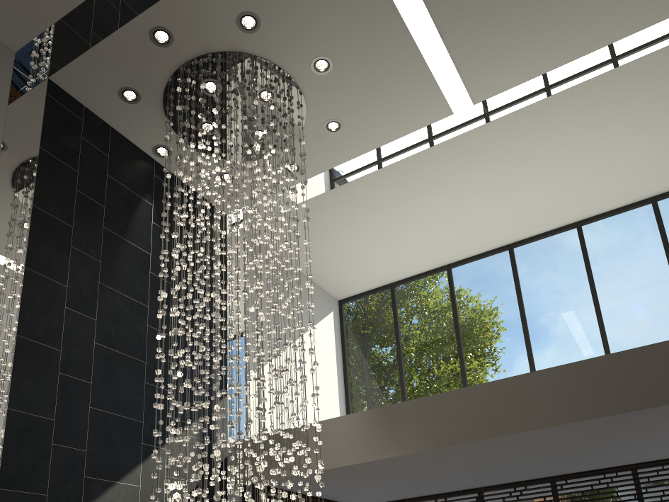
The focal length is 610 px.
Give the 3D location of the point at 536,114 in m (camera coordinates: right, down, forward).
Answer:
(1.98, -1.29, 6.39)

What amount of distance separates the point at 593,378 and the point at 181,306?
3278 millimetres

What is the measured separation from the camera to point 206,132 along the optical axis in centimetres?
594

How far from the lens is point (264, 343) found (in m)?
7.18

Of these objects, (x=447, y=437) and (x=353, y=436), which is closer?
(x=447, y=437)

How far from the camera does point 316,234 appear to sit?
310 inches

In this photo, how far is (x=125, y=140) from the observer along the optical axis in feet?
20.7

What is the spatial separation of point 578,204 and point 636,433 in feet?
11.0

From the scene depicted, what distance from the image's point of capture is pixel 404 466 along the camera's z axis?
566 cm

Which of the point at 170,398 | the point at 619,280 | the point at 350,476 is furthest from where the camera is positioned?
the point at 619,280

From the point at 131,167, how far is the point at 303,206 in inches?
76.9

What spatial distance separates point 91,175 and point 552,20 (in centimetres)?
410

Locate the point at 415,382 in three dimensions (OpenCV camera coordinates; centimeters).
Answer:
(110, 175, 810)

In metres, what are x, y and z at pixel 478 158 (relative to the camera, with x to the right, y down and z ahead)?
(1.53, -0.95, 6.88)

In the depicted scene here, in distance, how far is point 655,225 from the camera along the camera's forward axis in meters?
7.46

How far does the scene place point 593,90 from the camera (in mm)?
6187

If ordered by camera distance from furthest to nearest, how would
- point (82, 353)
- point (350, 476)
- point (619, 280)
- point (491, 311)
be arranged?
1. point (491, 311)
2. point (619, 280)
3. point (350, 476)
4. point (82, 353)

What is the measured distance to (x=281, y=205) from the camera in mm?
5181

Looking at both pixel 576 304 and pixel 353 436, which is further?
pixel 576 304

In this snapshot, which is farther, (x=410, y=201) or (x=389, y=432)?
(x=410, y=201)

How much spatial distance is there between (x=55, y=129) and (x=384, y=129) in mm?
2979

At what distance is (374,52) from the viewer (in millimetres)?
5688

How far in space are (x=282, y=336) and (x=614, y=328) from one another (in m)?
3.96
